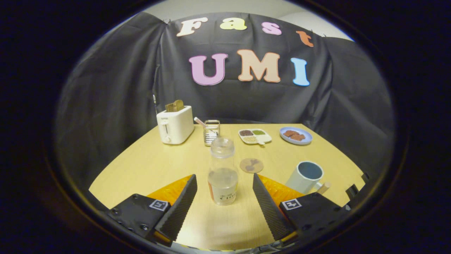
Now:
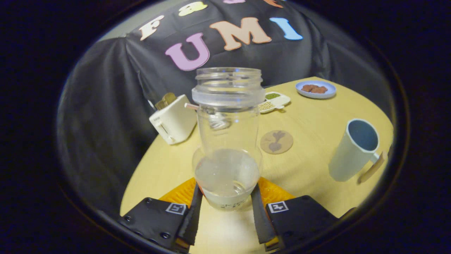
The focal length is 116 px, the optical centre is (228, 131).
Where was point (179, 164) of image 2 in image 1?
[169, 162]
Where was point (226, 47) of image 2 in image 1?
[240, 76]
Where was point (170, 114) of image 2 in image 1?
[177, 119]
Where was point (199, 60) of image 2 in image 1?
[213, 79]
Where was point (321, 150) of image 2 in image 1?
[281, 177]
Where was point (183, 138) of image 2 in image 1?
[178, 142]
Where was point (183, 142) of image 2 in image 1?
[176, 145]
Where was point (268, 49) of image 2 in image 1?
[272, 89]
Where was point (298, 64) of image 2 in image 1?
[292, 109]
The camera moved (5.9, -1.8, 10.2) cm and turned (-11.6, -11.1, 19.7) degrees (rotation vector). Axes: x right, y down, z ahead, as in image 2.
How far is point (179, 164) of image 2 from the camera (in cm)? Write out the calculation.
In image 1: (169, 162)
Lens distortion: too large to triangulate
Depth by eye ≈ 33.9 cm
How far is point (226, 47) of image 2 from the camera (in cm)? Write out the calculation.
In image 1: (240, 76)
Lens distortion: too large to triangulate
Depth by eye ≈ 56.3 cm
